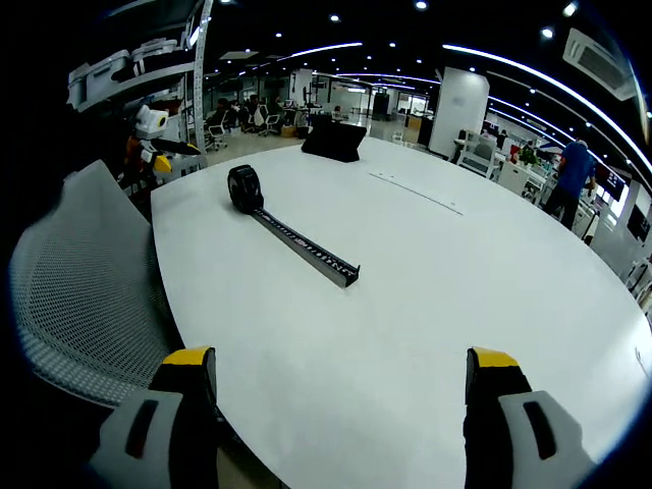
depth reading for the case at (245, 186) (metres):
0.37
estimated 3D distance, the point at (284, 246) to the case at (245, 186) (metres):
0.15
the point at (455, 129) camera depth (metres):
4.23
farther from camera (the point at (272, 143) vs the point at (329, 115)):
point at (329, 115)
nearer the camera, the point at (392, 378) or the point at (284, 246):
point at (392, 378)
